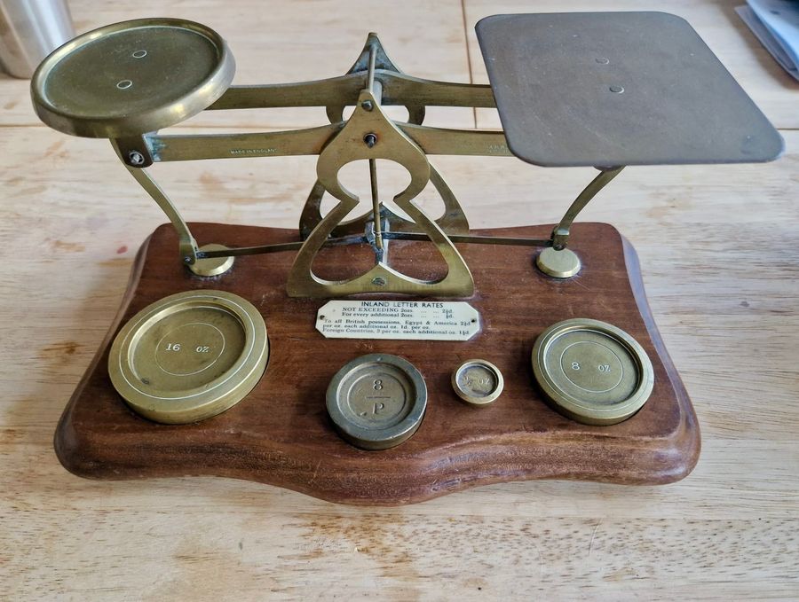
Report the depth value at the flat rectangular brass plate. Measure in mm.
383 mm
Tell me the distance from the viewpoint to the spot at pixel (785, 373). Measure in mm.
460 mm
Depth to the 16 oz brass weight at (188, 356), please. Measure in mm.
415 mm
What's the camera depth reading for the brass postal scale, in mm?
437 mm
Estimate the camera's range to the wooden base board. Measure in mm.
403 mm
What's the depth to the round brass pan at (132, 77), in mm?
380 mm
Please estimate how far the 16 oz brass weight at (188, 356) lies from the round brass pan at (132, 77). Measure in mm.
111 mm
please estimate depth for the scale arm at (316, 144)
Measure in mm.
397 mm
